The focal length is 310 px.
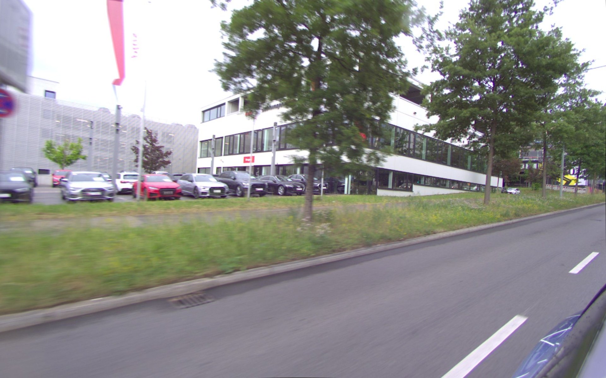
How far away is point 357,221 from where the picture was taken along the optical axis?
9.66 m

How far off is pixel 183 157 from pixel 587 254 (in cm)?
5943

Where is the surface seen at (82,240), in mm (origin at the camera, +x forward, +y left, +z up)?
(5621, 3876, -950)

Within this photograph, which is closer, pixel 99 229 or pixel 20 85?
pixel 20 85

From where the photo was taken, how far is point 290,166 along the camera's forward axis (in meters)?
8.10

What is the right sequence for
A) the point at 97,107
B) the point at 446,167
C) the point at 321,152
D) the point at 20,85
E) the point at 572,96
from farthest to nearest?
the point at 97,107
the point at 446,167
the point at 572,96
the point at 321,152
the point at 20,85

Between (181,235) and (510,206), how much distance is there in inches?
660

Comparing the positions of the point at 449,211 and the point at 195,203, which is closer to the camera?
the point at 449,211

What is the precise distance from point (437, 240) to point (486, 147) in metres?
10.7

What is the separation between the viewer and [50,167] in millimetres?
46277

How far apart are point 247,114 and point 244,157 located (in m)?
30.0

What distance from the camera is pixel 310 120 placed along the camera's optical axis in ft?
25.1

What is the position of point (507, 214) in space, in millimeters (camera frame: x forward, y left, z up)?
(13872, -9213, -1234)

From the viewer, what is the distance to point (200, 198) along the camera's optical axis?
16759 mm

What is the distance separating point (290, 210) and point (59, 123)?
2071 inches

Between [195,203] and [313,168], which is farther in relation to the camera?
[195,203]

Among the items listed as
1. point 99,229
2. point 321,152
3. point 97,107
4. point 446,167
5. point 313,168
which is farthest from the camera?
point 97,107

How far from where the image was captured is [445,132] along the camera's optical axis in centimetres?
1751

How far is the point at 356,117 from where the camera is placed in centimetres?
727

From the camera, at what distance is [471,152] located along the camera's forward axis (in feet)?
56.4

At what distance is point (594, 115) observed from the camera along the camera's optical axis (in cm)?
2215

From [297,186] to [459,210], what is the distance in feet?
36.5

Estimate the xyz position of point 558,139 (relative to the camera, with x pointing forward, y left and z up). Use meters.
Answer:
(22.05, -18.28, 3.13)
